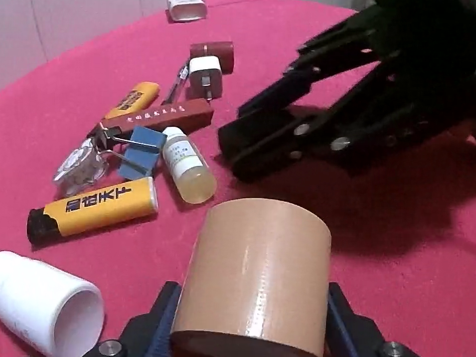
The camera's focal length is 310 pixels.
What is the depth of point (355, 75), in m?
0.273
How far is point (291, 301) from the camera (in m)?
0.086
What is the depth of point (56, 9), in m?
0.309
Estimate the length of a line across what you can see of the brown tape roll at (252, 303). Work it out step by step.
Physical span ~ 4.6 cm
Edge pixels: (189, 267), (326, 295)
Apparent span = sqrt((326 - 189)**2 + (295 - 267)**2) = 140 px
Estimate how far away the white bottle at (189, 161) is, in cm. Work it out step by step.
Physical span ~ 1.8 cm
Edge pixels: (170, 172), (201, 155)
Apparent span = sqrt((201 - 170)**2 + (172 - 155)**2) = 35 px
Depth = focal length * physical span / apparent span = 310 * 1.8 / 35 = 15.9 cm
